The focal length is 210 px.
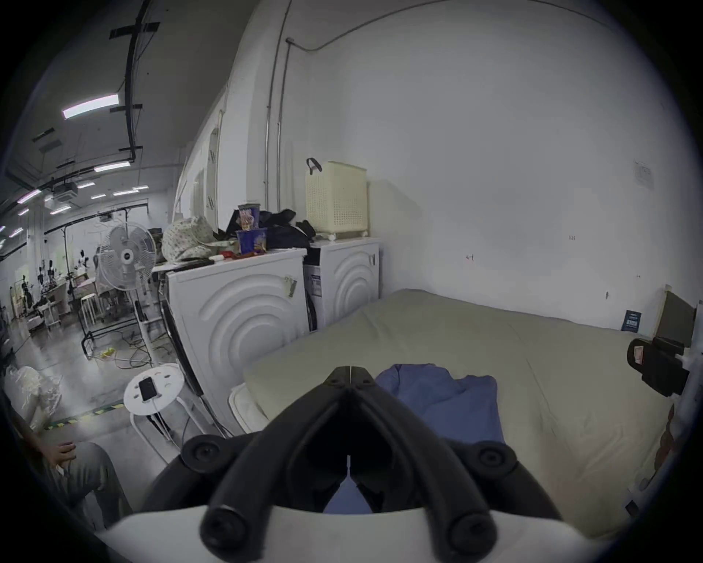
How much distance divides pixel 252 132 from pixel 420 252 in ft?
5.418

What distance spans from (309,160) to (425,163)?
746 millimetres

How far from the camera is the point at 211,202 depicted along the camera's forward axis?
201.5 centimetres

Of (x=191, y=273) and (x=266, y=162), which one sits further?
(x=266, y=162)

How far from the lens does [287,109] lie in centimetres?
145.2

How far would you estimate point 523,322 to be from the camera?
0.816 meters

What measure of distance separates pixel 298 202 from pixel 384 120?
40.65 inches

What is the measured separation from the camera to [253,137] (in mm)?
1321

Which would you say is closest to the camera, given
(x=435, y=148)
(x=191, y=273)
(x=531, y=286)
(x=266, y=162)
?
(x=191, y=273)

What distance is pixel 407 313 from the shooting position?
992 millimetres

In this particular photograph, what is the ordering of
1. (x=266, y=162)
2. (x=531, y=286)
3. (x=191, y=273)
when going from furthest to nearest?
(x=266, y=162) → (x=531, y=286) → (x=191, y=273)

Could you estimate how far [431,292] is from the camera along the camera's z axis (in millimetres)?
1300

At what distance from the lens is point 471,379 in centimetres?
50.0

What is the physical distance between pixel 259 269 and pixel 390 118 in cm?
139.8

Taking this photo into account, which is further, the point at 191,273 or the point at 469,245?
the point at 469,245

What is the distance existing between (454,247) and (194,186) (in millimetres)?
3479

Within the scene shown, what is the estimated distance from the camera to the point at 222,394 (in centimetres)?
62.3

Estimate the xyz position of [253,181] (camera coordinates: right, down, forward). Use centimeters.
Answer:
(-79.0, -81.6, 143.3)

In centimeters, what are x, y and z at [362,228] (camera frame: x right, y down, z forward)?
(7.2, -37.4, 141.0)

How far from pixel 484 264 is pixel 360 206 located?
887 millimetres

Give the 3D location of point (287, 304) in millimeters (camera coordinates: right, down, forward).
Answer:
(-270, 92, 844)

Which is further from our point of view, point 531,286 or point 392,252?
point 392,252

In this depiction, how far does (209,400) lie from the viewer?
57.8 centimetres
